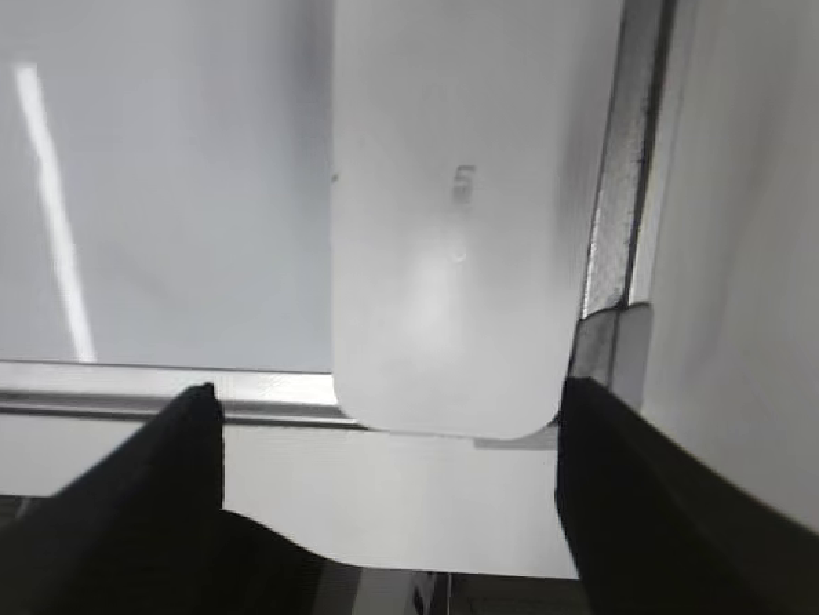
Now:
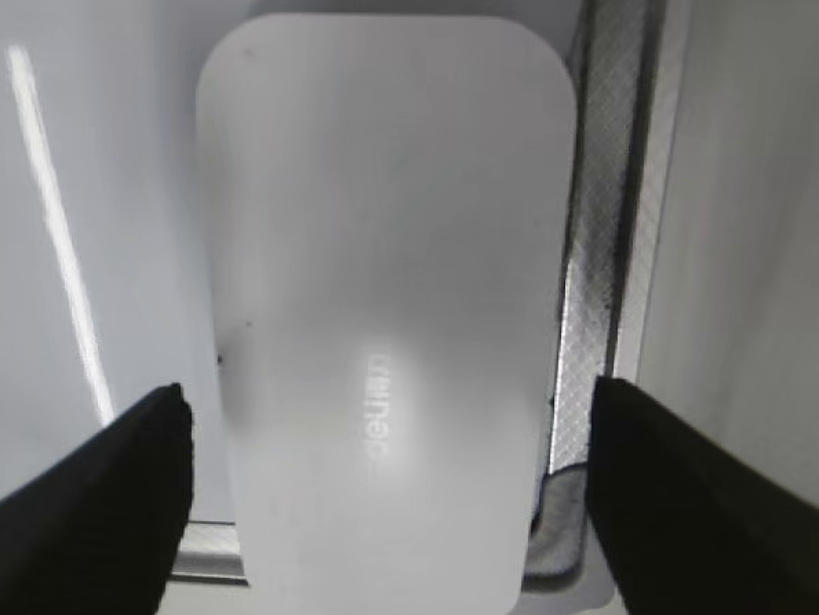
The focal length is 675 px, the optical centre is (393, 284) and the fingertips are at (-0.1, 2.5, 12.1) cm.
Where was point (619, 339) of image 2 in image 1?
[647, 193]
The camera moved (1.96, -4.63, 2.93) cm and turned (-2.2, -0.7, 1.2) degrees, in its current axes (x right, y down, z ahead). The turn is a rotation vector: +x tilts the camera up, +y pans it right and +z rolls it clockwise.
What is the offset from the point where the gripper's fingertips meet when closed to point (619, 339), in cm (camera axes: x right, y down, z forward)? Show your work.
In image 1: (647, 193)
Lens distortion: small
With the camera's turn undone = (647, 193) rotated by (2.2, 0.7, -1.2) degrees = (656, 161)
Shift in y = 161 - 339 = -178 px
Pixels from centre = 161 - 284 = -123 px
Depth = (focal length * move down - pixels from centre * move ahead) / shift = (675 * (-4.63) - (-123) * 2.93) / (-178) = (-3125.25 - (-360.39)) / (-178) = -2764.86 / (-178) = 15.5 cm
Right of the camera = (x - centre x) * depth / focal length = (619 - 393) * 15.5 / 675 = 5.2 cm
Down from the camera = (y - centre y) * depth / focal length = (339 - 284) * 15.5 / 675 = 1.3 cm
Offset = (right, down, depth) - fingertips = (5.2, 1.3, 15.5) - (-0.1, 2.5, 12.1) = (5.3, -1.2, 3.4) cm
Is that point where the fingertips would close? no
